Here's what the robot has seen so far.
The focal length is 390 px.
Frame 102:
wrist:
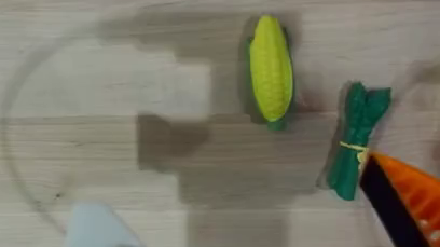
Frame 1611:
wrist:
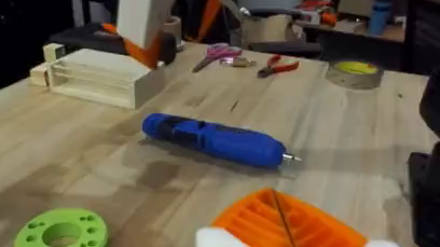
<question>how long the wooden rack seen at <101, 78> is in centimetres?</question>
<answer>~21.6 cm</answer>
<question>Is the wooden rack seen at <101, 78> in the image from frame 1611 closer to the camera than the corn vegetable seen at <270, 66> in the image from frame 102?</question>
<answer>No</answer>
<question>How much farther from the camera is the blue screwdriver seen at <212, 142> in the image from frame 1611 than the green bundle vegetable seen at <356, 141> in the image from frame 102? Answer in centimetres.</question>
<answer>17.1 cm</answer>
